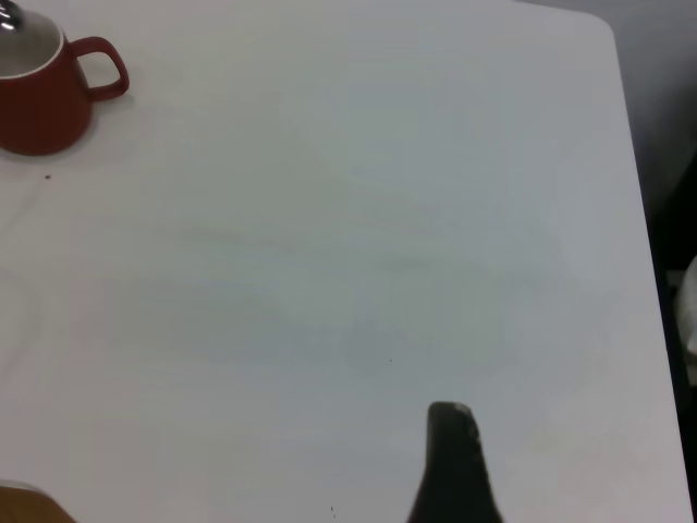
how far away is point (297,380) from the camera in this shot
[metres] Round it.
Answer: around 0.47m
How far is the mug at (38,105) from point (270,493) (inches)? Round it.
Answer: around 13in
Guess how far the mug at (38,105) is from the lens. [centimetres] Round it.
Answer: around 50cm
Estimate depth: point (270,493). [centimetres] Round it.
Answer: around 43cm
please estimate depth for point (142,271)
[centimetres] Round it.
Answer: around 50cm
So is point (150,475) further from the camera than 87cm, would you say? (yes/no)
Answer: no
